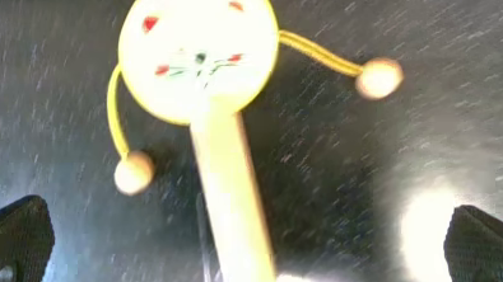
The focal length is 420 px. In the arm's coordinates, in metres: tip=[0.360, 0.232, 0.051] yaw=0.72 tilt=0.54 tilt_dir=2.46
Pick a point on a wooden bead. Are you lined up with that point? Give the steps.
Wooden bead: at (380, 80)
Where the gripper would land: (256, 192)
Error right in the picture ≈ 0.036 m
Error up in the picture ≈ 0.032 m
Picture right, in the arm's axes = (cos(yaw), sin(yaw)) = (cos(0.72), sin(0.72)) = (0.752, 0.659)
Picture up, in the arm's axes = (-sin(yaw), cos(yaw)) = (-0.659, 0.752)
Move = error right · picture right + error up · picture up = 0.036 · (0.752, 0.659) + 0.032 · (-0.659, 0.752) = (0.006, 0.048) m
New position = tip + move = (0.360, 0.232) + (0.006, 0.048) = (0.366, 0.280) m
Length of the move = √(0.006² + 0.048²) = 0.048 m
Lined up (within 0.02 m)? 0.048 ≥ 0.02, so no
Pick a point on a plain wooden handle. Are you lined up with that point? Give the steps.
Plain wooden handle: at (218, 132)
Where the gripper would land: (256, 192)
Error right in the picture ≈ -0.011 m
Error up in the picture ≈ 0.016 m
Picture right, in the arm's axes = (cos(yaw), sin(yaw)) = (cos(0.72), sin(0.72)) = (0.752, 0.659)
Picture up, in the arm's axes = (-sin(yaw), cos(yaw)) = (-0.659, 0.752)
Move = error right · picture right + error up · picture up = -0.011 · (0.752, 0.659) + 0.016 · (-0.659, 0.752) = (-0.019, 0.005) m
New position = tip + move = (0.360, 0.232) + (-0.019, 0.005) = (0.341, 0.237) m
Length of the move = √((-0.019)² + 0.005²) = 0.01965 m
Lined up (within 0.02 m)? 0.01965 < 0.02, so yes
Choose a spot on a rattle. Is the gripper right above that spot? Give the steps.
Rattle: at (201, 38)
Where the gripper would land: (256, 192)
Error right in the picture ≈ -0.017 m
Error up in the picture ≈ 0.043 m
Picture right, in the arm's axes = (cos(yaw), sin(yaw)) = (cos(0.72), sin(0.72)) = (0.752, 0.659)
Picture up, in the arm's axes = (-sin(yaw), cos(yaw)) = (-0.659, 0.752)
Move = error right · picture right + error up · picture up = -0.017 · (0.752, 0.659) + 0.043 · (-0.659, 0.752) = (-0.041, 0.021) m
New position = tip + move = (0.360, 0.232) + (-0.041, 0.021) = (0.319, 0.253) m
Length of the move = √((-0.041)² + 0.021²) = 0.046 m
Lined up (within 0.02 m)? 0.046 ≥ 0.02, so no
